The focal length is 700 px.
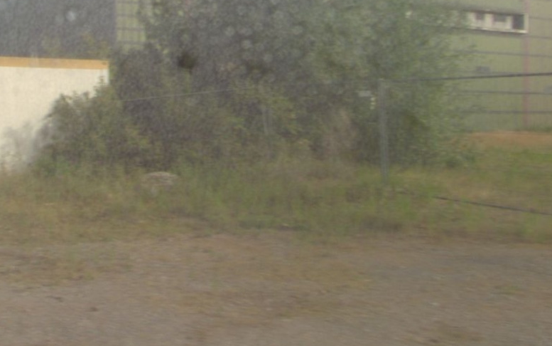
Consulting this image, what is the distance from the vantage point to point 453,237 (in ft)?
30.8

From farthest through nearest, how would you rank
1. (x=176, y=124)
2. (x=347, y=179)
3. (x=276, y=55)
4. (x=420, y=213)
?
(x=276, y=55), (x=176, y=124), (x=347, y=179), (x=420, y=213)

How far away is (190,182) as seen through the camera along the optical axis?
1310 cm

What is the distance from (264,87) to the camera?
18458 mm

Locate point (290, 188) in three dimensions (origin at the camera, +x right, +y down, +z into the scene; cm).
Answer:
(22, 25, 1277)

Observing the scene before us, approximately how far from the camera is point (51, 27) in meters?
37.4

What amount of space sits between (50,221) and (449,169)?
42.1 ft

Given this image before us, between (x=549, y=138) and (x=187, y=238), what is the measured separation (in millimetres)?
34365

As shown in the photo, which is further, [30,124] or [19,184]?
[30,124]

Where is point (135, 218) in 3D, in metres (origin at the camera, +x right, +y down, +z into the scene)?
(-2.14, 0.69, 10.53)

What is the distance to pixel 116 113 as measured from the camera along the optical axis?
15.4 metres

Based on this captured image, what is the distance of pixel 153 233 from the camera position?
9.10 metres

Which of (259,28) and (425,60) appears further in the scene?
(425,60)

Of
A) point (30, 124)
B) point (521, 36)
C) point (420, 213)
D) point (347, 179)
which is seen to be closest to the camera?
point (420, 213)

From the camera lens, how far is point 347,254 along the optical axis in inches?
326

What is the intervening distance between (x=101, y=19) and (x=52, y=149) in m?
18.8

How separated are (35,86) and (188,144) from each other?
3591mm

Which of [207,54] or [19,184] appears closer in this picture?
[19,184]

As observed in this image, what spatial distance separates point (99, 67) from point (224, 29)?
12.5 feet

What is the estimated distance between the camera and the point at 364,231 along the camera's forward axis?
9711mm

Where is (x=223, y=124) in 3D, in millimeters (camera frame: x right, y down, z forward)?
(-1199, -1035, 15779)

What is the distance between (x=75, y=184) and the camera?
41.7 feet

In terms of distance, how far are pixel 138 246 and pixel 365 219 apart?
350 centimetres
